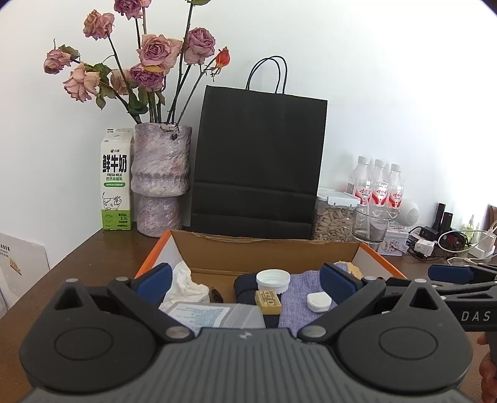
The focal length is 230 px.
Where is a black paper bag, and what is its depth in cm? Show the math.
Position in the image: (257, 161)
Endpoints: (197, 140), (321, 155)
Size in pixels = sqrt((321 - 197)^2 + (155 - 140)^2) = 125 px
Actual size ≈ 24.9 cm
Depth = focal length * actual size / size in pixels = 230 * 24.9 / 125 = 45.8 cm
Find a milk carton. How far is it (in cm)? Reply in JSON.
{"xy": [116, 147], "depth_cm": 43.8}
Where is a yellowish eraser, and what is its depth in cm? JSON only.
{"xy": [266, 300], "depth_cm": 22.2}
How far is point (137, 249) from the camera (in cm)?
41.7
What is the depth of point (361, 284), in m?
0.095
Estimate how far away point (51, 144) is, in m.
0.499
